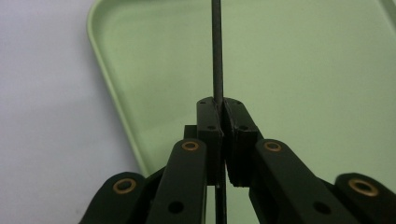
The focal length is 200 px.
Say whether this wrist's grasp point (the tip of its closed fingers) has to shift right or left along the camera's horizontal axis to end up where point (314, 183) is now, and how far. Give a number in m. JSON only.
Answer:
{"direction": "right", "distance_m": 0.021}

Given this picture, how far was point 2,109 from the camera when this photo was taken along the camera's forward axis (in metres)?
0.113

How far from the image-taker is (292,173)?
0.058 m

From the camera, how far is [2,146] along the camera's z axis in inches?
4.29

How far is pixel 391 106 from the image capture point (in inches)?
9.32

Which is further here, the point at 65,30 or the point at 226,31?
the point at 226,31

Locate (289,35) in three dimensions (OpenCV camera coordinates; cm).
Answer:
(9.2, -7.8, 20.2)

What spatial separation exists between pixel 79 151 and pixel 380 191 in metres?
0.138

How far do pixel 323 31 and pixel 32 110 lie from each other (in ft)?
0.902

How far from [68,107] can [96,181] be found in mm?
49

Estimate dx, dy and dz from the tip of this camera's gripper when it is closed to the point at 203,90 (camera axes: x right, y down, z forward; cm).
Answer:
(-0.5, -1.9, 4.2)

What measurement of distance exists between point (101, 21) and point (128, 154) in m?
0.090

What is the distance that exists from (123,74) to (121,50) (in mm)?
17

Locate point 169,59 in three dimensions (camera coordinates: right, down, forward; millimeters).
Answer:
(-21, -39, 149)

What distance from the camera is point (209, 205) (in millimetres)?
128

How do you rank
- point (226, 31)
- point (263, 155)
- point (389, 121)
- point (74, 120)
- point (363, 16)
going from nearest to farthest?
point (263, 155)
point (74, 120)
point (226, 31)
point (389, 121)
point (363, 16)

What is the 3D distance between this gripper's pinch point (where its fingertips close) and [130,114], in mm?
56

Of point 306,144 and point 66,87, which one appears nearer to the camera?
point 66,87

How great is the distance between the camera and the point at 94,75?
0.441 feet

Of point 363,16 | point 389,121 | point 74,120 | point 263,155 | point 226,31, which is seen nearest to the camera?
point 263,155

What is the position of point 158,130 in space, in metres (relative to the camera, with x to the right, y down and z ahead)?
(-0.026, 0.012, 0.134)

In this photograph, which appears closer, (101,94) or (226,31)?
(101,94)

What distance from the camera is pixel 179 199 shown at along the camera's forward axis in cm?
4.9

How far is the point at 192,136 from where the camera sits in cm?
8.4

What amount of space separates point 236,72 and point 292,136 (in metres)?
0.074

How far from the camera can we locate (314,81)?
0.656 ft

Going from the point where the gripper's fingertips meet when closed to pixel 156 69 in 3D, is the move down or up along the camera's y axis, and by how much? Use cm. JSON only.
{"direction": "up", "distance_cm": 3.2}
